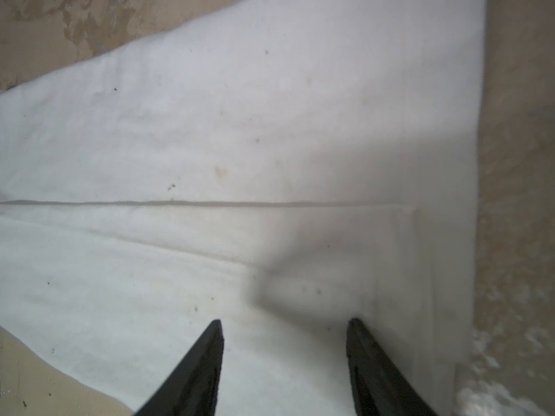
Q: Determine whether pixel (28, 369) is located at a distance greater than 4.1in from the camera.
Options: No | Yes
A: Yes
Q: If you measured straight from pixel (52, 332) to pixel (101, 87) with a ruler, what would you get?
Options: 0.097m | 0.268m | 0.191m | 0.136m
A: 0.191m
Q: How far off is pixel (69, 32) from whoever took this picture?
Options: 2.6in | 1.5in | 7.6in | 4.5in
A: 7.6in
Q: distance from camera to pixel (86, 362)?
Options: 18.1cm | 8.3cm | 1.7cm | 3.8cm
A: 18.1cm
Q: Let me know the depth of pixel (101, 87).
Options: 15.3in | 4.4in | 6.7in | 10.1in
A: 6.7in
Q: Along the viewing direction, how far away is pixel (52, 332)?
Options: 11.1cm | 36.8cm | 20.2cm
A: 20.2cm
